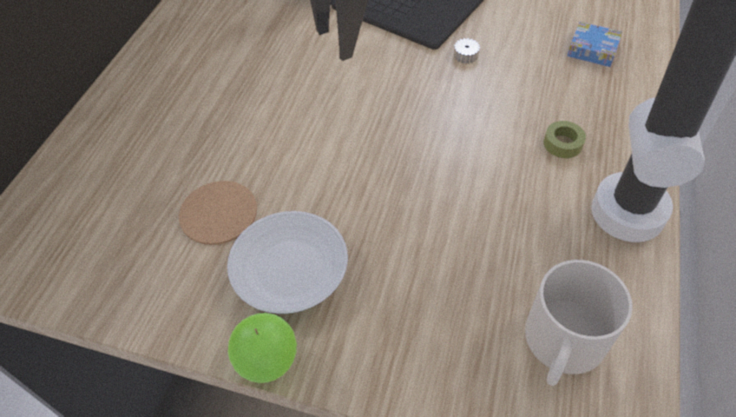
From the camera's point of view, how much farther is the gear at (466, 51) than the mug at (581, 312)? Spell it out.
Twenty-six centimetres.

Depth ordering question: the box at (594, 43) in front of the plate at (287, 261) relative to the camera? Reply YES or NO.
NO.

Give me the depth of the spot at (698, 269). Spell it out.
One hundred sixty centimetres.

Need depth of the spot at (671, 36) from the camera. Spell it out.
One hundred centimetres.

